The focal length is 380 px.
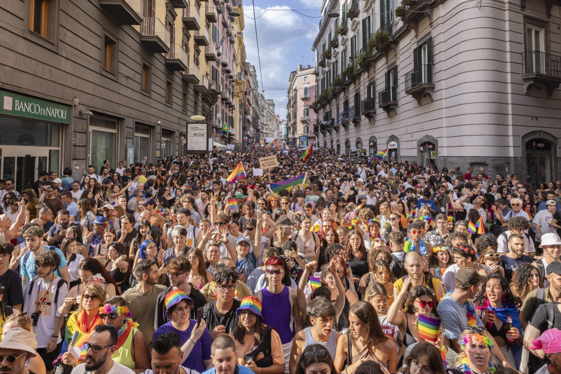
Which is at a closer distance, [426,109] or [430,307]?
[430,307]

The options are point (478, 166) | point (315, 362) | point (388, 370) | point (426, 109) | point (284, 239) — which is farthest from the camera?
point (426, 109)

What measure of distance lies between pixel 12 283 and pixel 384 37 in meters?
25.0

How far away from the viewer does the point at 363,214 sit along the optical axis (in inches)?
273

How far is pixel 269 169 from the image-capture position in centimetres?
1381

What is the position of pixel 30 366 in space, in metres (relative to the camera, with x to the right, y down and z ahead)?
(-2.00, 1.44, 2.97)

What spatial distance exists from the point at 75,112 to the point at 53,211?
6.29 m

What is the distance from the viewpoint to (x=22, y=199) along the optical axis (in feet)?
21.4

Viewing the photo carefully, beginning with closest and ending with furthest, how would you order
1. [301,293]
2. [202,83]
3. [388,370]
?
[388,370], [301,293], [202,83]

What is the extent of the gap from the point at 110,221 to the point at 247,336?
4563 mm

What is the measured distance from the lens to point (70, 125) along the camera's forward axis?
12.4 metres

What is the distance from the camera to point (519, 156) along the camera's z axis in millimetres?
16654

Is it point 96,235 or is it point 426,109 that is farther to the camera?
point 426,109

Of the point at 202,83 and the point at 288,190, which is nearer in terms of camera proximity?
the point at 288,190

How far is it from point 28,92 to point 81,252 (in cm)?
700

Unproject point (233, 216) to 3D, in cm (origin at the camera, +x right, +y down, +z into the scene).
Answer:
(-90, 58, 722)

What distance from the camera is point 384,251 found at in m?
4.91

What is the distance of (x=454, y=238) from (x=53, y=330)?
5.13 m

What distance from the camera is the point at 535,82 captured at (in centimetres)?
1661

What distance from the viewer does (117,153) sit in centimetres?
1670

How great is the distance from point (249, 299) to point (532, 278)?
336 centimetres

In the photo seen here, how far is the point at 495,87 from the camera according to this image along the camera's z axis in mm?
16271

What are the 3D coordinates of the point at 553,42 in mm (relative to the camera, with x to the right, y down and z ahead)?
(12940, -6869, 18063)
